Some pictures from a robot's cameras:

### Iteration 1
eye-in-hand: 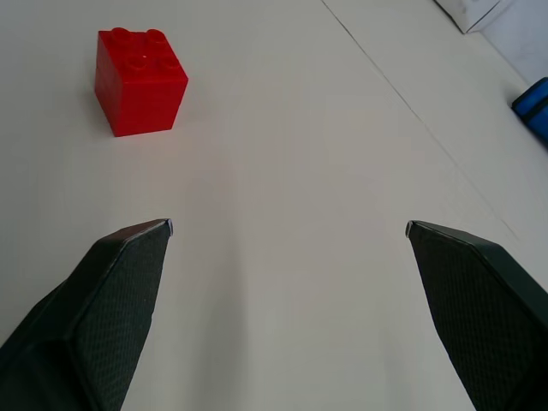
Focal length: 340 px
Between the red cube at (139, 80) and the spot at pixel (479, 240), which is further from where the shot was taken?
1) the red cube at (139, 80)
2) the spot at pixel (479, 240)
1)

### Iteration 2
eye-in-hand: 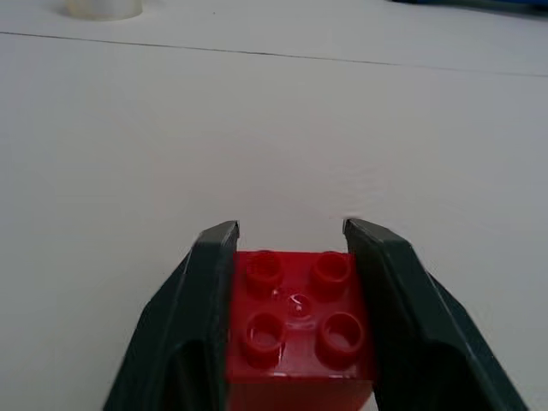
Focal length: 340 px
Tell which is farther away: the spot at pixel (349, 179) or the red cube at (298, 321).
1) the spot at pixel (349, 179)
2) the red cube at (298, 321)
1)
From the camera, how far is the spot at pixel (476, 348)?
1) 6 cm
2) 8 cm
1)

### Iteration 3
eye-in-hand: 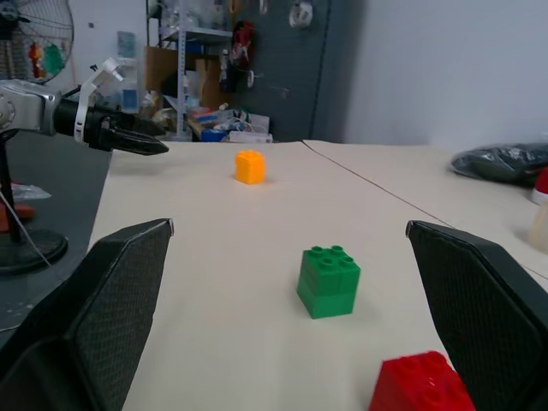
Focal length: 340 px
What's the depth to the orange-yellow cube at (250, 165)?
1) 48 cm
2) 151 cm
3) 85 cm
1)
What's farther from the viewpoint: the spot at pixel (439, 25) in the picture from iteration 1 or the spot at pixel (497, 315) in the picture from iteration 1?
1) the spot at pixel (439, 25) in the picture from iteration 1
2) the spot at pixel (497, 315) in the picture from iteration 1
1)
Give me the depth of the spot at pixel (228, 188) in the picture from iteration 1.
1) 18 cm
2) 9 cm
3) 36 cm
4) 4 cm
1)
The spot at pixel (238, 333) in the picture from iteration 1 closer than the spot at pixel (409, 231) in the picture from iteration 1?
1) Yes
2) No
2)
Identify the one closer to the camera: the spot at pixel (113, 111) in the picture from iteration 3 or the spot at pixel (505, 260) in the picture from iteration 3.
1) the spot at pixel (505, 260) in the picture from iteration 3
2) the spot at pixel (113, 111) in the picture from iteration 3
1)
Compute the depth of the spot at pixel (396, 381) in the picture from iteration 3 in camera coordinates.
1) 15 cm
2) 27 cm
1)
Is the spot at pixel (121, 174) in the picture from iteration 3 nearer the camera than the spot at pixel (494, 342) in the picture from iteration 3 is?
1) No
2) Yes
1)
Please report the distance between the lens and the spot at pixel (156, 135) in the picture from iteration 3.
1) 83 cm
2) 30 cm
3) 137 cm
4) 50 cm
4)
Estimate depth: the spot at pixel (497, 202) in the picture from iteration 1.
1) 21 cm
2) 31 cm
2)
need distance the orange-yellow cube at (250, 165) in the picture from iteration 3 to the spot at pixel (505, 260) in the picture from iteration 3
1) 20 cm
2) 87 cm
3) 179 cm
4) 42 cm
4)
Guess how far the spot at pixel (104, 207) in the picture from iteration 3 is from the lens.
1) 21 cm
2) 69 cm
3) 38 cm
3)
